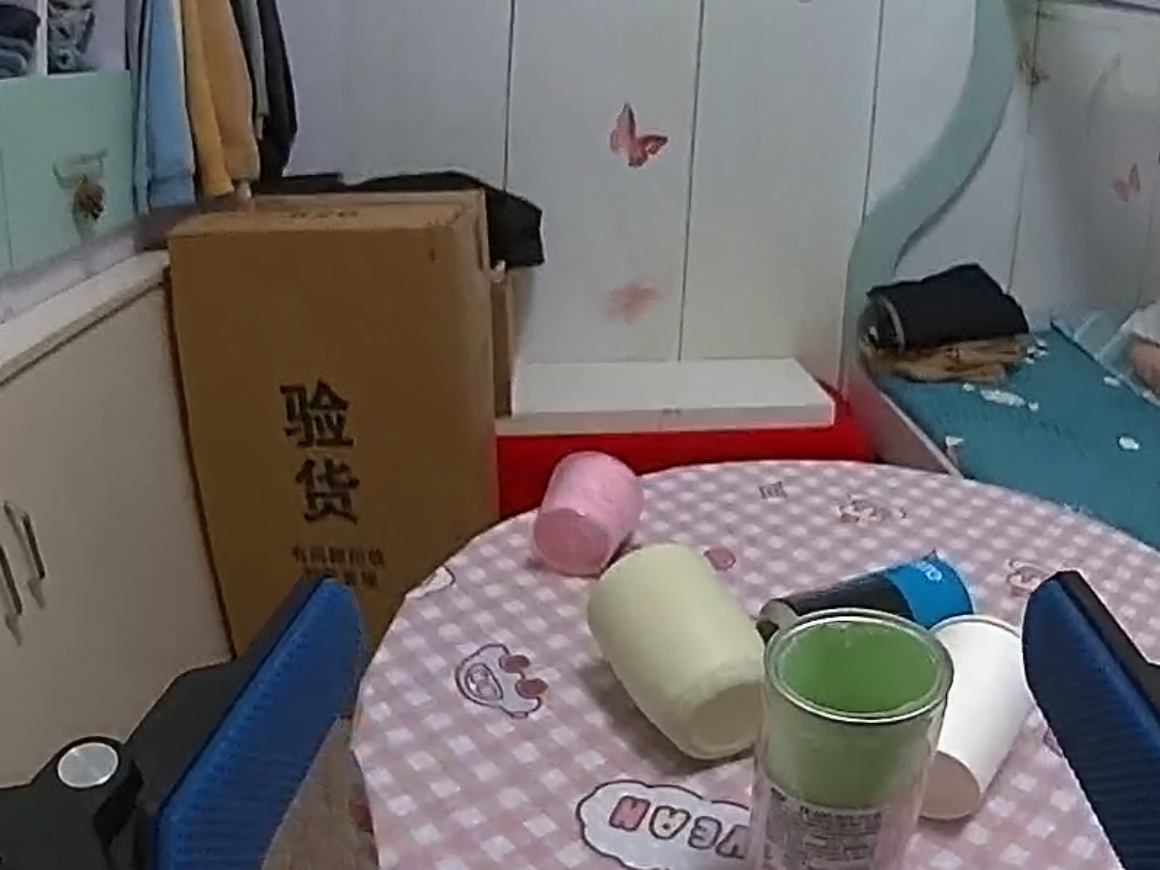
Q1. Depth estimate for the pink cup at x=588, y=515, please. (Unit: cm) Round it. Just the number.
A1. 56

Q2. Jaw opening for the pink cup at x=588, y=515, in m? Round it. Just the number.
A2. 0.06

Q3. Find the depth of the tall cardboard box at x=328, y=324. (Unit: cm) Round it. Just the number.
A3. 113

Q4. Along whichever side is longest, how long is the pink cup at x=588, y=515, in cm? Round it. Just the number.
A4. 9

